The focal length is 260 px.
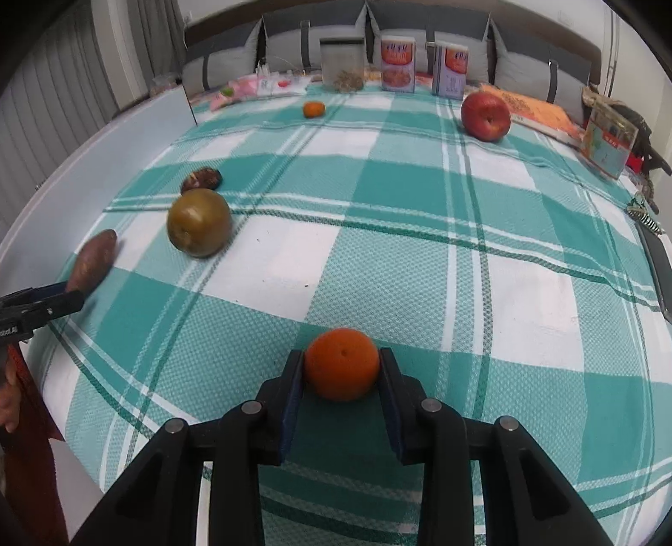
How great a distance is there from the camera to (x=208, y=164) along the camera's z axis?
10.92 inches

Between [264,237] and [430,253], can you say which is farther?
[264,237]

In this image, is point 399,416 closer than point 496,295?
Yes

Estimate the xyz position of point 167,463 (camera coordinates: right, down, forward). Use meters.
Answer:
(-0.045, 0.049, 0.044)

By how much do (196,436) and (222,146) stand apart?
35.2cm

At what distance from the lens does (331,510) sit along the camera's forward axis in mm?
79

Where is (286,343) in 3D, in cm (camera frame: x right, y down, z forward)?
(-2.6, 3.7, 13.2)

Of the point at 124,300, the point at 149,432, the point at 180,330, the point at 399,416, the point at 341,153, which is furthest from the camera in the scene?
the point at 341,153

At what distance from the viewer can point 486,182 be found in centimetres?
20.8

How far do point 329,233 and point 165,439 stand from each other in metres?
0.15

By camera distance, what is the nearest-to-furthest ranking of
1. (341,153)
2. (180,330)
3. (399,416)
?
(399,416) < (180,330) < (341,153)

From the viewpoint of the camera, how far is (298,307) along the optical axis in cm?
14.6

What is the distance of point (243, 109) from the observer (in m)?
0.42

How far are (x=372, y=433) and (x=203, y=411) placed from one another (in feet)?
0.29

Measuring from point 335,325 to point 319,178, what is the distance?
14.3 cm

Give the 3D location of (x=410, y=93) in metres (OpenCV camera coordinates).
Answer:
(0.138, -0.343, 0.399)

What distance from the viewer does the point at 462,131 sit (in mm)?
283

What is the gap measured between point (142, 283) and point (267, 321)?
4.86 inches

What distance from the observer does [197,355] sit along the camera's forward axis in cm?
13.1

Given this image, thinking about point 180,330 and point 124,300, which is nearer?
point 180,330

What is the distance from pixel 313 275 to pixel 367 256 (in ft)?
0.12

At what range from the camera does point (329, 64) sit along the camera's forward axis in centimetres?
38.7

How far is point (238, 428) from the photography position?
0.200ft
